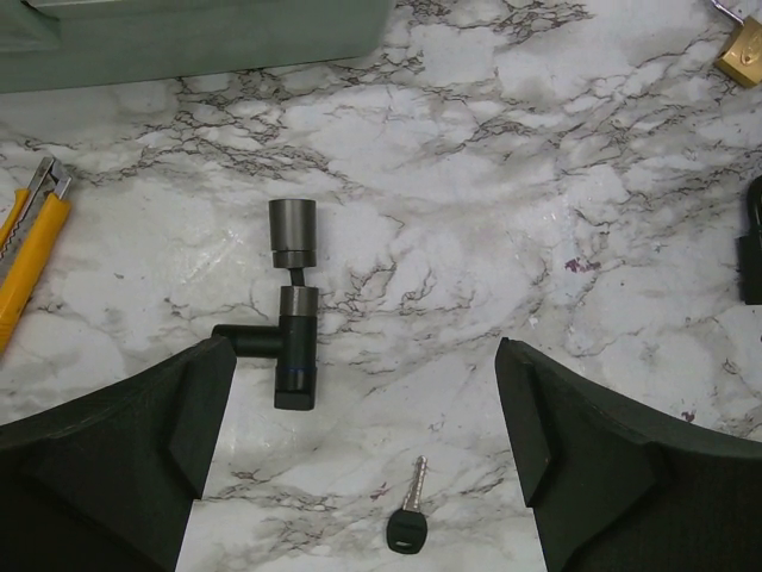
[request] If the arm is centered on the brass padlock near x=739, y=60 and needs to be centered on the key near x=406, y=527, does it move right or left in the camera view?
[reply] Left
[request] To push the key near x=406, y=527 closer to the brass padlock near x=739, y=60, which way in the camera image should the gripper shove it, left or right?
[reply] Right
